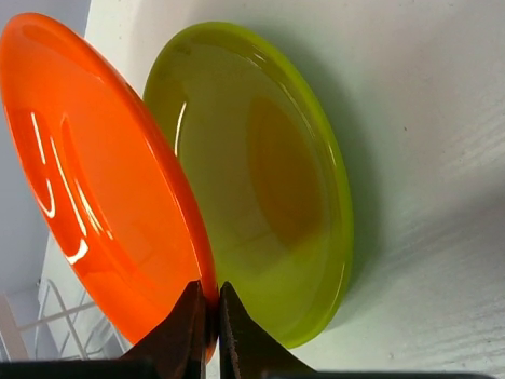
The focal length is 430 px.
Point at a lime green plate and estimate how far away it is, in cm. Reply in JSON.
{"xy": [244, 123], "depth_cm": 18.6}
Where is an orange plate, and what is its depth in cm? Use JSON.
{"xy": [110, 186], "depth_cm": 19.3}
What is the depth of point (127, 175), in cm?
17.7
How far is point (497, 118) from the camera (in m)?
0.11
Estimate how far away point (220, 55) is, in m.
0.18
